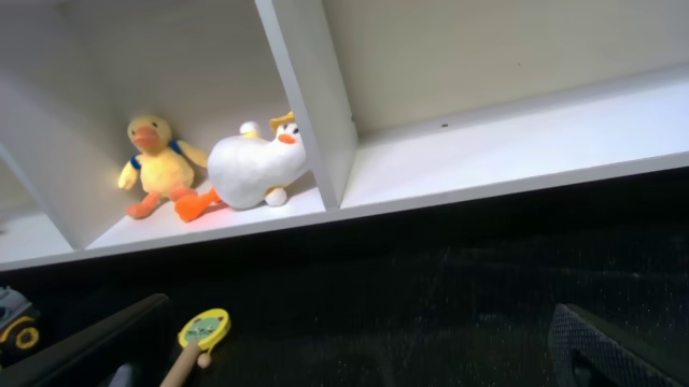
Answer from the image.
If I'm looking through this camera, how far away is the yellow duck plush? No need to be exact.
It's 451 mm away.
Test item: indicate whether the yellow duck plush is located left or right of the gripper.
Left, judging by the image.
